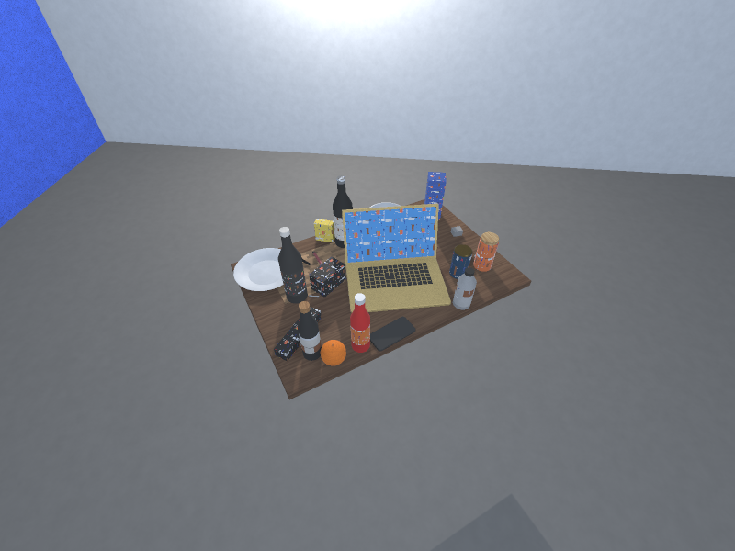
> Between the box @ (327, 276) and the plate @ (259, 270), how far is it?
0.3 m.
> How far is the surface at (288, 293) away from the surface at (438, 201)?
0.7 m.
> Could you estimate how far the surface at (288, 257) is from the camera?
1.2 m.
> Find out if the bottle @ (291, 269) is farther than 0.65 m from the camera
(Y/N)
Y.
> I need to know which of the surface at (436, 335) and the box @ (327, 276) is farther from the camera.
The surface at (436, 335).
> From this vantage point, how far off is the surface at (438, 201)?
1.7 m.
> The surface at (375, 206) is it farther from camera than the plate @ (259, 270)? (Y/N)
Y.
> Depth reading at the surface at (564, 508)?
1.7 m.
